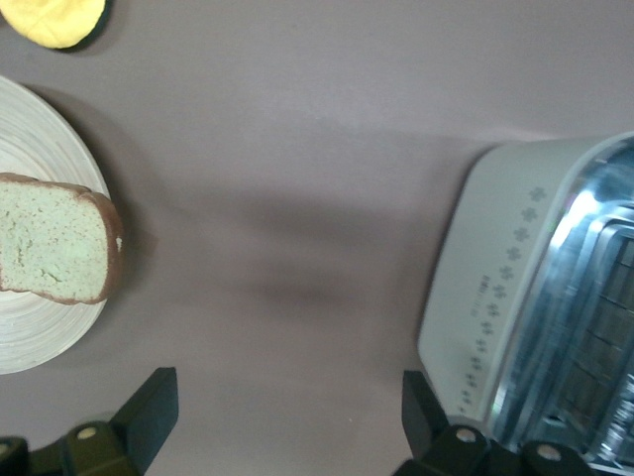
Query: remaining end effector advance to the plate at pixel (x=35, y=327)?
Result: 23 centimetres
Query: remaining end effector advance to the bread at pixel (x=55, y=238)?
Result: 19 centimetres
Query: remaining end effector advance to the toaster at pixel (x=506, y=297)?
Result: 7 centimetres
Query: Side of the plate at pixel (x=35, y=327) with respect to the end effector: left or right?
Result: Left
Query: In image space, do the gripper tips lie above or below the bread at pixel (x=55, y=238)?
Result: Below
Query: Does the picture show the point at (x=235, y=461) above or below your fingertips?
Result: Below
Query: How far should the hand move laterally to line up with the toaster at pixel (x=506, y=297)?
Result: Right: 13 centimetres
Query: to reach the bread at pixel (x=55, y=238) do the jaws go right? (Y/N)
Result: N
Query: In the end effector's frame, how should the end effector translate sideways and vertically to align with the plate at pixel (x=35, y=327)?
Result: Left: 28 centimetres, then down: 6 centimetres
